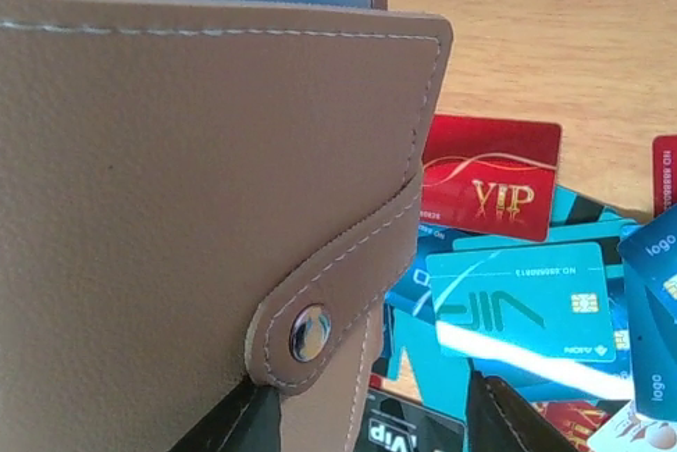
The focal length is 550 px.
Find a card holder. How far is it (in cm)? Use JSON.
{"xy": [184, 96], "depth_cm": 6.5}
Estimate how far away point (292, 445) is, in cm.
11.3
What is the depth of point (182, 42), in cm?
6.2
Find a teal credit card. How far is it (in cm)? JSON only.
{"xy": [530, 298], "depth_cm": 25.5}
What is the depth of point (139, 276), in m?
0.070
